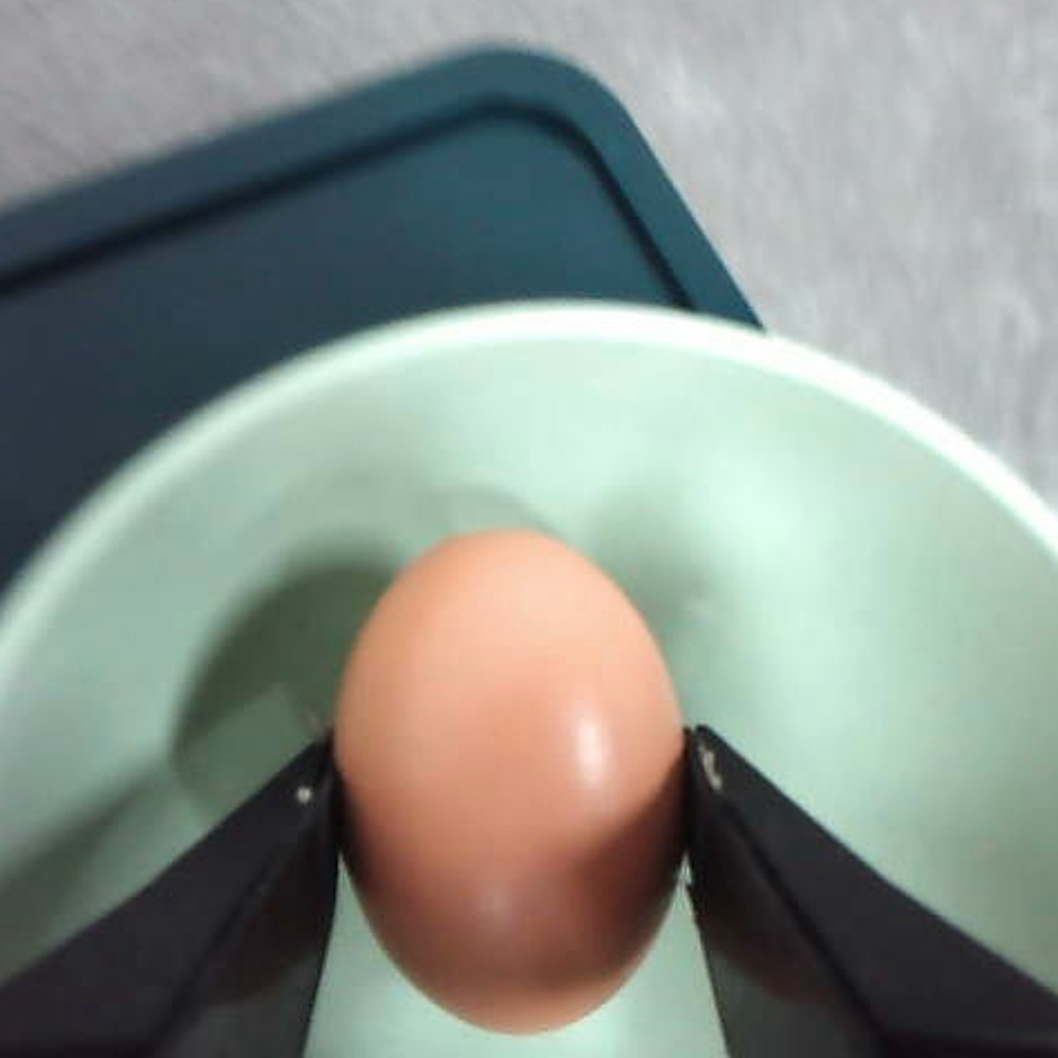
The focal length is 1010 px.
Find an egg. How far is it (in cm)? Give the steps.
Position in the image: (511, 728)
Edges: (340, 778), (680, 785)
Size in pixels = sqrt((680 - 340)**2 + (785 - 778)**2) = 340 px
Physical size ~ 3.9 cm
Distance = focal length * physical size / size in pixels = 1010 * 3.9 / 340 = 11.6 cm
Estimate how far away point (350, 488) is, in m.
0.13
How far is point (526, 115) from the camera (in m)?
0.20
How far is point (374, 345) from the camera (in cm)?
11.8
